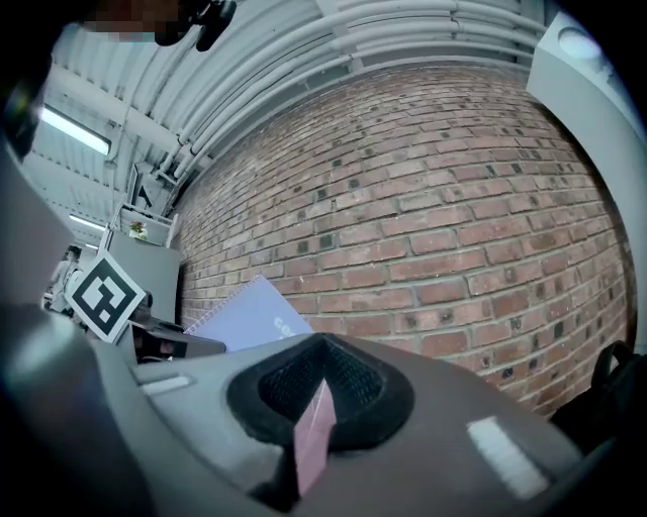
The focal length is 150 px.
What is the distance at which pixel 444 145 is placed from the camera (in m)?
0.34

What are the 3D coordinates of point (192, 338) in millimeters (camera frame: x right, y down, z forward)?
(-152, 93, 134)

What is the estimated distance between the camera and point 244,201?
69.9cm

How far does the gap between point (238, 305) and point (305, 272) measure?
0.25m

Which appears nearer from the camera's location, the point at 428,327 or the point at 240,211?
the point at 428,327

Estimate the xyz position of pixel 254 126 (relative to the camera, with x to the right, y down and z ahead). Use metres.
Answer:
(-0.594, -1.154, 1.011)

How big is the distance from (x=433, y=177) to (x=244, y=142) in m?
1.34

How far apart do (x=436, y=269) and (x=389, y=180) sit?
10.89 inches

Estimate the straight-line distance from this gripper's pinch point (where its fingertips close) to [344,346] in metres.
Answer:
0.03

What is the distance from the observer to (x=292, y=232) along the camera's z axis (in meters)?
0.50

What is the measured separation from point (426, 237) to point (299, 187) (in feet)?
1.49

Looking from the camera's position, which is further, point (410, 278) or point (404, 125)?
point (404, 125)

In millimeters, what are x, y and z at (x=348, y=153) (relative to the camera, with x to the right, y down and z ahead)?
(91, -379, 481)

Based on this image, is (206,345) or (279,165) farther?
(279,165)

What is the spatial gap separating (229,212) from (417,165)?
34.17 inches

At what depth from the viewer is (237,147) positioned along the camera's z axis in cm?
101.7

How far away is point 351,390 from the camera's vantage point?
2.86 inches

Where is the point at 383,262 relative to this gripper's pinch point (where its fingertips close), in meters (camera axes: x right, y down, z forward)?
(0.156, -0.047, 0.252)

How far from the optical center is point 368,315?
345 millimetres

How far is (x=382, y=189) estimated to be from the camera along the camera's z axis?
0.40 metres

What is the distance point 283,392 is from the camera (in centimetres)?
6.3

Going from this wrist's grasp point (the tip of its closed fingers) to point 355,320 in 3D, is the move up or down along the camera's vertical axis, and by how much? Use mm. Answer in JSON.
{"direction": "down", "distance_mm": 97}

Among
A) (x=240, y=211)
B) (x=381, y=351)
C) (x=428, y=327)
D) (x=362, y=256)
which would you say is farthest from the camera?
(x=240, y=211)

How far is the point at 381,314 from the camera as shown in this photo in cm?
33.3

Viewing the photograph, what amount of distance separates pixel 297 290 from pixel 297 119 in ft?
3.15

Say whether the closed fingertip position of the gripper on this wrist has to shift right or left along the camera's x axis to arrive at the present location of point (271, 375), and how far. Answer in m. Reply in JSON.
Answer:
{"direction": "left", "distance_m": 0.016}

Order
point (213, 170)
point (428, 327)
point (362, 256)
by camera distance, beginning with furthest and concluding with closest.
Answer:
point (213, 170) > point (362, 256) > point (428, 327)
